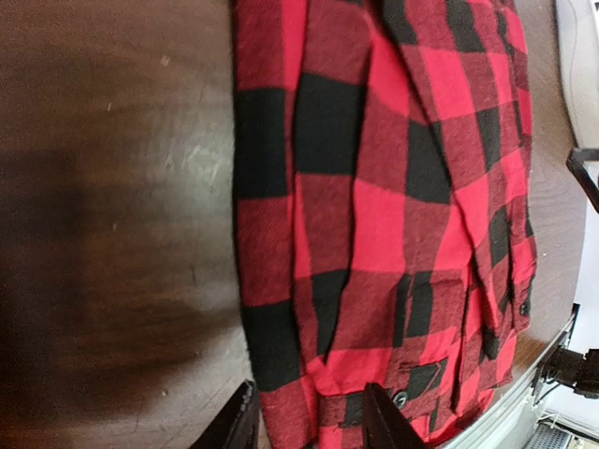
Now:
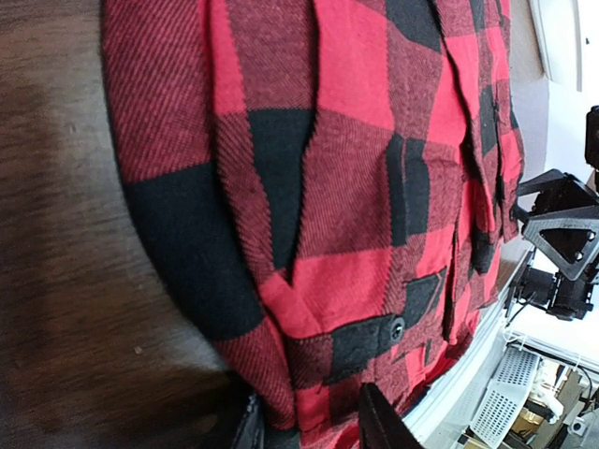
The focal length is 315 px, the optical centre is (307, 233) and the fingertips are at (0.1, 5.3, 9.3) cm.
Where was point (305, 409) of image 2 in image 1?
[325, 439]
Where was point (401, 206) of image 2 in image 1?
[401, 322]
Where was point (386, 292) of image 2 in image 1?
[386, 375]
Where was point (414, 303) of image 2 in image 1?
[416, 382]
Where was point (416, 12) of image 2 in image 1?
[432, 178]
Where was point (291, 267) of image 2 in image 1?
[327, 354]
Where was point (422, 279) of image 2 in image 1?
[423, 366]
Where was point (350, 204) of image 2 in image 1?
[368, 320]
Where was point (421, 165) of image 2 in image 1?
[428, 287]
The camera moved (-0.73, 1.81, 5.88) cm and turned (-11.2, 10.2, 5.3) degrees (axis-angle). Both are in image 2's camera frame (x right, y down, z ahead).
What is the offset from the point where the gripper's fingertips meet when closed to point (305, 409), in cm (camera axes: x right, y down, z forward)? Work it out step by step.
Match in image 1: (325, 439)
Lens distortion: too large to triangulate
Estimated depth: about 9.1 cm
Right of the camera: about -0.1 cm
Down from the camera: about 5.7 cm
From the fingertips = (right, down, depth) - fingertips = (-0.1, 5.7, 9.1) - (0.1, 5.3, 9.3) = (-0.2, 0.4, -0.2) cm
Would the fingertips close on that exact spot? yes
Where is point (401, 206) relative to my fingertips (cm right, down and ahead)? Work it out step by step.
Match in image 1: (401, 322)
Lens distortion: too large to triangulate
Estimated depth: about 9.9 cm
Right of the camera = (x - centre x) * depth / focal length = (401 - 307) * 9.9 / 315 = 3.0 cm
Down from the camera = (y - centre y) * depth / focal length = (206 - 233) * 9.9 / 315 = -0.8 cm
From the fingertips = (right, down, depth) - fingertips = (3.0, -0.8, 9.9) - (0.1, 5.3, 9.3) = (2.9, -6.1, 0.6) cm
Would the fingertips close on that exact spot? no
